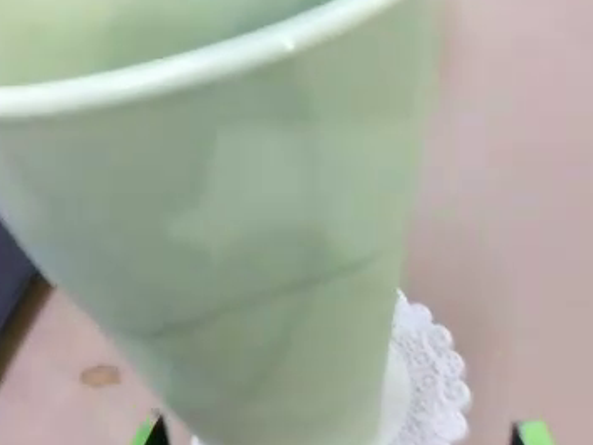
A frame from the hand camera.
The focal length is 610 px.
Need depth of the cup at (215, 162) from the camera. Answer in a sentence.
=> The cup at (215, 162) has a depth from the camera of 72 millimetres.
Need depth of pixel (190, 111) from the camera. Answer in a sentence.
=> Pixel (190, 111) has a depth from the camera of 65 millimetres.
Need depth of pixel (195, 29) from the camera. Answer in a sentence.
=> Pixel (195, 29) has a depth from the camera of 139 millimetres.
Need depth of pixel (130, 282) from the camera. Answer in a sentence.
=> Pixel (130, 282) has a depth from the camera of 89 millimetres.
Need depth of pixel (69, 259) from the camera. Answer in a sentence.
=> Pixel (69, 259) has a depth from the camera of 87 millimetres.
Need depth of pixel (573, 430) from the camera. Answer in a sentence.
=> Pixel (573, 430) has a depth from the camera of 181 millimetres.
